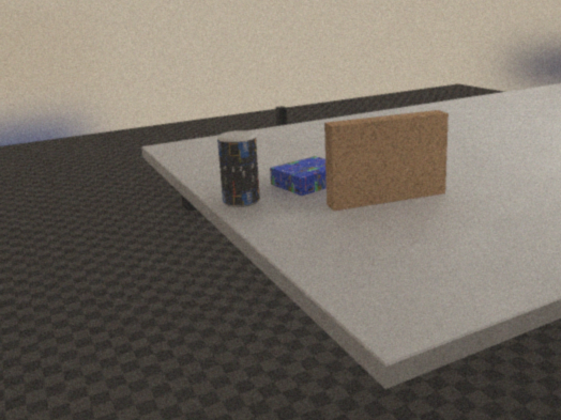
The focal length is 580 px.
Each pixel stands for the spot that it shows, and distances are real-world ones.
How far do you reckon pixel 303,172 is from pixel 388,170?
Approximately 167 mm.
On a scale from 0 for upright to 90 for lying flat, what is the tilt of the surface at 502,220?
Approximately 90 degrees.
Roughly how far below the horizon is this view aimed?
Approximately 21 degrees.
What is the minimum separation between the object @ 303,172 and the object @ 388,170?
Approximately 66 mm.
